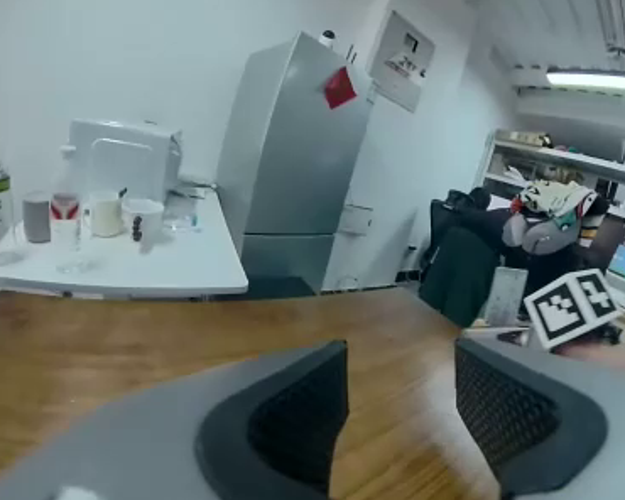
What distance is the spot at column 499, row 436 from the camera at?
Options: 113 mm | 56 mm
56 mm
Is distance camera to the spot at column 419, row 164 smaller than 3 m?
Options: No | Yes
Yes
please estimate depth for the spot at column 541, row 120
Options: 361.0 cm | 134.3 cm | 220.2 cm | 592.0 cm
220.2 cm
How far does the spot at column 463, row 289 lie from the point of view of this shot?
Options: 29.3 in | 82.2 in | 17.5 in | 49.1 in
49.1 in
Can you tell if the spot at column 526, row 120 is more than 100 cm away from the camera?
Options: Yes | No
Yes
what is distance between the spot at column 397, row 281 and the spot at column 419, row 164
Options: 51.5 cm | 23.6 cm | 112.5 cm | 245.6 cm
112.5 cm
